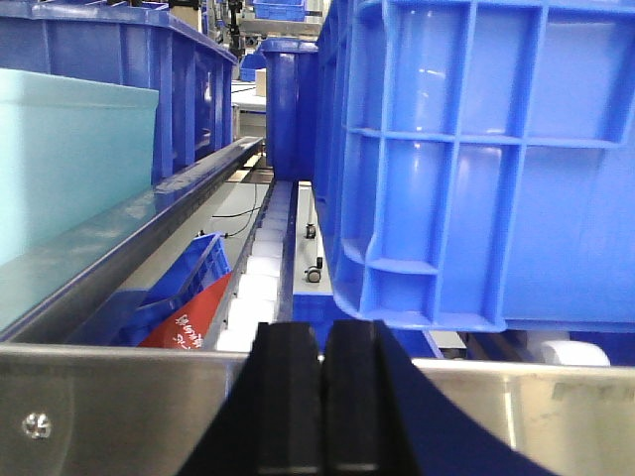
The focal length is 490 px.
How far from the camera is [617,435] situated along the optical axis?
186mm

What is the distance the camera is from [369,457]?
0.237 ft

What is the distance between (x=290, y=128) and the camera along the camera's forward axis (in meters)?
0.61

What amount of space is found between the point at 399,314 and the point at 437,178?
65 mm

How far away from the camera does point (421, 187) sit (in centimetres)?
20.6

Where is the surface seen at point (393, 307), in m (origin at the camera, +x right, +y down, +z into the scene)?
(0.035, 0.039, 0.226)

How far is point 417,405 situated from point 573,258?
17.1 cm

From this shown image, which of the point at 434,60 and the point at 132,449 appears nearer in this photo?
the point at 132,449

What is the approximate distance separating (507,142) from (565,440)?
112 mm

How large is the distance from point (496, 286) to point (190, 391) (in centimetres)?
13.3

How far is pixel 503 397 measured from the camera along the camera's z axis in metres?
0.17

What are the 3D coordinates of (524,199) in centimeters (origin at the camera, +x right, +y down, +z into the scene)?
(8.7, -1.0, 20.8)

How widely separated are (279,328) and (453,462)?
4.8 cm

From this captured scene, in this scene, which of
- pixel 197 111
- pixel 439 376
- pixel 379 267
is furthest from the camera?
pixel 197 111

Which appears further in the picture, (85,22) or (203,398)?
(85,22)

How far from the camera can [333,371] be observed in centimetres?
9.1

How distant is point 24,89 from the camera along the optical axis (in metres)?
0.24

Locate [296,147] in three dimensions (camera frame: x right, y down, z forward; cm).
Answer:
(-2.6, -9.6, 61.3)

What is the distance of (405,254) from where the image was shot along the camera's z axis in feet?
0.71

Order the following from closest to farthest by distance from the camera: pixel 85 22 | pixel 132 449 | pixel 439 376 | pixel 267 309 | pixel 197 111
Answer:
pixel 132 449
pixel 439 376
pixel 267 309
pixel 85 22
pixel 197 111

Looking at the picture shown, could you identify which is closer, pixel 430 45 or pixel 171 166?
pixel 430 45

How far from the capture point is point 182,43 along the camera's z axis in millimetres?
514

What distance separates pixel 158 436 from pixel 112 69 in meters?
0.38
